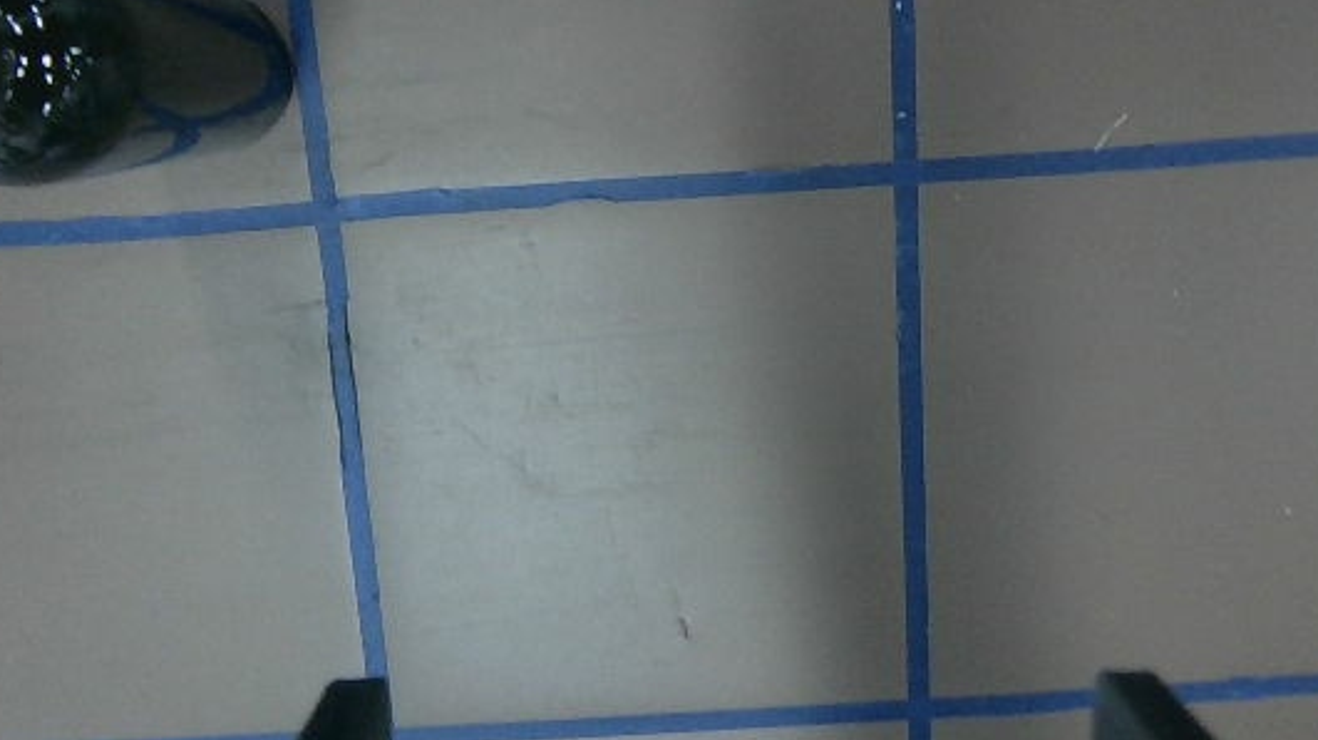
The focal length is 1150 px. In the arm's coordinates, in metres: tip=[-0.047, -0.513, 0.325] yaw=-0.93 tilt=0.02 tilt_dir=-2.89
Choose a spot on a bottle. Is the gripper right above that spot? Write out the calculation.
Bottle: pixel (28, 55)
Spot straight below the gripper: (684, 328)
Gap right in the picture ~ -0.174 m
Gap up in the picture ~ 0.103 m
Picture right, in the arm's axes = (cos(yaw), sin(yaw)) = (cos(-0.93), sin(-0.93)) = (0.598, -0.802)
Picture up, in the arm's axes = (-sin(yaw), cos(yaw)) = (0.802, 0.598)
Move = gap right * picture right + gap up * picture up = -0.174 * (0.598, -0.802) + 0.103 * (0.802, 0.598) = (-0.021, 0.201) m
Goal = tip + move = (-0.047, -0.513) + (-0.021, 0.201) = (-0.068, -0.312) m
Length of the move = sqrt((-0.021)**2 + 0.201**2) = 0.202 m
Lined up (within 0.02 m)? 0.202 >= 0.02, so no
